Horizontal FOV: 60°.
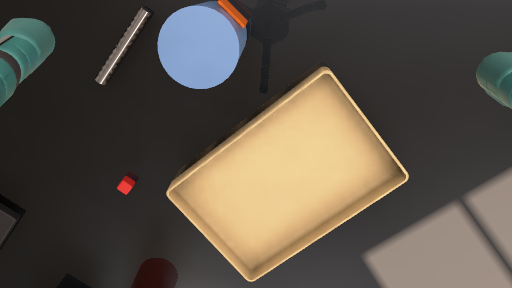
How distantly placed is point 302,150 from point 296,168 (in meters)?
0.022

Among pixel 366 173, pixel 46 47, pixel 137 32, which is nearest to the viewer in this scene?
pixel 46 47

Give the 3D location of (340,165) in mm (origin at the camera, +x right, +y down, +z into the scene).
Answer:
(93, 24, 487)

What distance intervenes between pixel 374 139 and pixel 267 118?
0.386ft

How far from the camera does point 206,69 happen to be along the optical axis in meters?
0.348

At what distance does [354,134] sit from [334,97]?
1.85 inches

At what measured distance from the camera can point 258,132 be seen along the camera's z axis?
0.477 meters

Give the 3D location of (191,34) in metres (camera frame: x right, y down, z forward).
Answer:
(-0.050, -0.084, 0.340)

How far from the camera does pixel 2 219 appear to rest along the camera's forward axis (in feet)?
1.687

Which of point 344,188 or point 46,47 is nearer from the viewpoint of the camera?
point 46,47

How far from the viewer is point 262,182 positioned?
1.630 feet

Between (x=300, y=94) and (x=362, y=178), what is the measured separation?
119mm

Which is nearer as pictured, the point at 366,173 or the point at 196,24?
the point at 196,24

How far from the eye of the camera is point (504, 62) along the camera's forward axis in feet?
0.474

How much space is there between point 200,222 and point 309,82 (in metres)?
0.202

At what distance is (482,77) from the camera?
154 mm

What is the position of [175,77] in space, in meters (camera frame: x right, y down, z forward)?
(-0.064, -0.053, 0.351)

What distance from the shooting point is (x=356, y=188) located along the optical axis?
49.6 centimetres

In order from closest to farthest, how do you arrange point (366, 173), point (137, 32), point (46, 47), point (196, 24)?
point (46, 47) → point (196, 24) → point (137, 32) → point (366, 173)

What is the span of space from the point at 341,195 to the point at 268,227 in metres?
0.093

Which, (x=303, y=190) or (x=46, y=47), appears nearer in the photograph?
(x=46, y=47)

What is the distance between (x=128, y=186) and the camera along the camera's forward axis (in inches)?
19.37

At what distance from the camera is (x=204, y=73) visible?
0.349 metres
